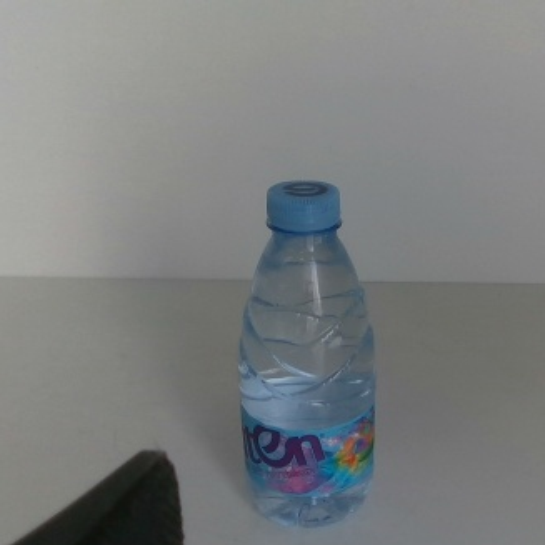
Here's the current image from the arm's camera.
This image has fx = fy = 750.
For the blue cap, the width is 3.1 centimetres.
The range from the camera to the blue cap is 31.8 centimetres.
